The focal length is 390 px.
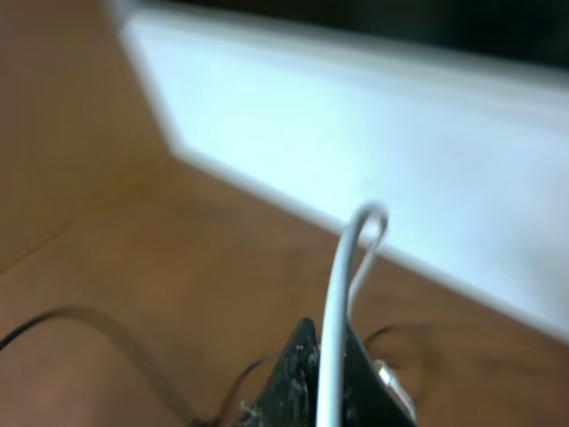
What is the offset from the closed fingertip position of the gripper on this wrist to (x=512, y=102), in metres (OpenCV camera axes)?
(0.251, -0.160, 0.318)

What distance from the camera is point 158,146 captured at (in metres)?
1.055

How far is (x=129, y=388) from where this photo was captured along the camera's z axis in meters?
0.666

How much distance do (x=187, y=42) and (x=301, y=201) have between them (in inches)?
15.59

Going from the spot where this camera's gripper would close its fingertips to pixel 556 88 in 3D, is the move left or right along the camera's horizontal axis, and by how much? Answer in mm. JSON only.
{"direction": "right", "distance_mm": 276}

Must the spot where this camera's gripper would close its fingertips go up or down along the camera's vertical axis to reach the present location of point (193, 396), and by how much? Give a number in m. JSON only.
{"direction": "down", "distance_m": 0.262}

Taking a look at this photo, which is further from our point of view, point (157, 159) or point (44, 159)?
point (157, 159)

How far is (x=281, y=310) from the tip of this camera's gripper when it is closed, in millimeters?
634

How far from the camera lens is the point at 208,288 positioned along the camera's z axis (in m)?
0.784

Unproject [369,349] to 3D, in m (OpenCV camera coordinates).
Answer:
(0.141, 0.224, 0.625)

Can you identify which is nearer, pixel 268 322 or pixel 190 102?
pixel 268 322

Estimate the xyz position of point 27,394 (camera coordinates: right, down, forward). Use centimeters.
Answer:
(-44.4, 31.4, 69.9)

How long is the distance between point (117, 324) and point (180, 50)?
0.563m

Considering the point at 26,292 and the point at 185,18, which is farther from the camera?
the point at 26,292

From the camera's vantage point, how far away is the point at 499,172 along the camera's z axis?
0.472 m

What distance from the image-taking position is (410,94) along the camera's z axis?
496mm

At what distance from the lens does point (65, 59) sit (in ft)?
2.706

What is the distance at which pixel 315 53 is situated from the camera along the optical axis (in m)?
0.569

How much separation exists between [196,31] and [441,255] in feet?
2.011

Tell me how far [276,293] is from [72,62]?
644mm

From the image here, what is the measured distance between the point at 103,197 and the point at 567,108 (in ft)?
3.265

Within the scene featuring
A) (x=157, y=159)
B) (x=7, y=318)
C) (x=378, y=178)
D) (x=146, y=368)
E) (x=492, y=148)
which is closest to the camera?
(x=492, y=148)

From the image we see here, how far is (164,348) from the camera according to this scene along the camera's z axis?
27.86 inches

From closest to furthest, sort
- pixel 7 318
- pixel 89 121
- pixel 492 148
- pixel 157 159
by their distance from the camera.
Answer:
pixel 492 148 < pixel 7 318 < pixel 89 121 < pixel 157 159

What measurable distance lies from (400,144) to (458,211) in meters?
0.134

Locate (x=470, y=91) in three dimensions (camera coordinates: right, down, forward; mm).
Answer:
(221, -145, 440)

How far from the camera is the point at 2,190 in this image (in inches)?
33.52
